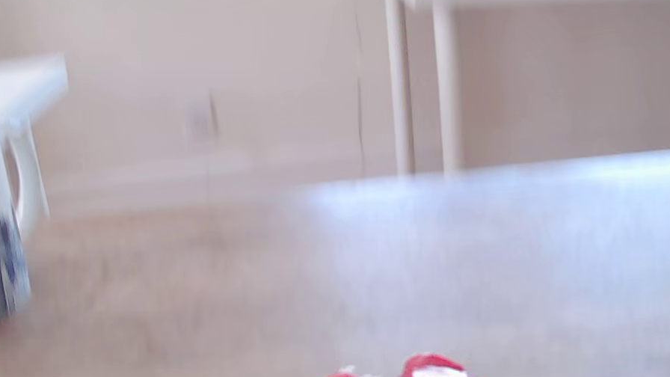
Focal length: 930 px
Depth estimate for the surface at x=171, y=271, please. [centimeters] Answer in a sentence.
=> From the lens, the surface at x=171, y=271 is about 51.5 cm away.
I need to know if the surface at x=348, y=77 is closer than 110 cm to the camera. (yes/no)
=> no
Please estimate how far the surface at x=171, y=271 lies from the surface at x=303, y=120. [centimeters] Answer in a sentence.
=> As the crow flies, the surface at x=171, y=271 to the surface at x=303, y=120 is 197.4 cm.
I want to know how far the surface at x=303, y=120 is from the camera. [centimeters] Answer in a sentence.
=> Seen from the camera, the surface at x=303, y=120 lies at a depth of 247.6 cm.
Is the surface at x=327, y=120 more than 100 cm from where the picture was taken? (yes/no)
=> yes
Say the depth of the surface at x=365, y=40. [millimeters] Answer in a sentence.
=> Along the camera's viewing axis, the surface at x=365, y=40 is 2400 mm out.
